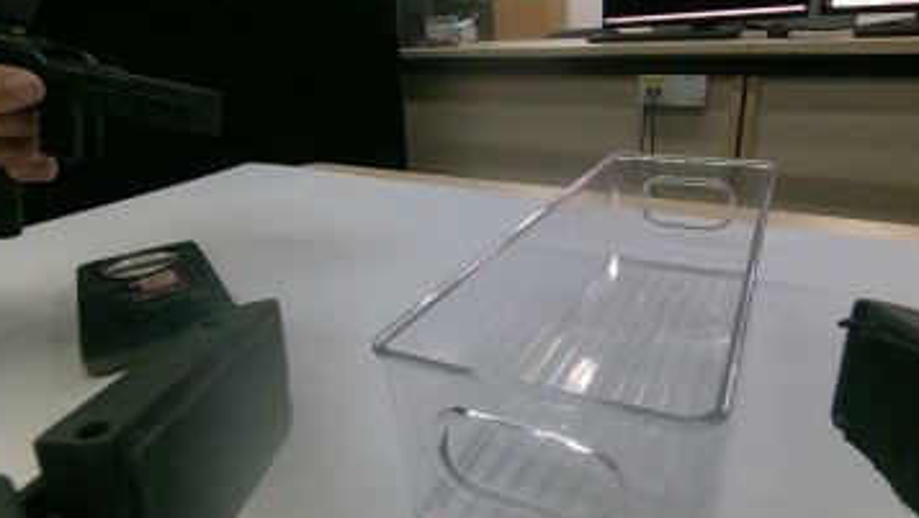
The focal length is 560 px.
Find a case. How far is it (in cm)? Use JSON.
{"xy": [145, 295], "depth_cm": 34.5}
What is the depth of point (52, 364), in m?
0.302
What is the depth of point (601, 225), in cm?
35.2
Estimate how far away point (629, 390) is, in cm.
25.6
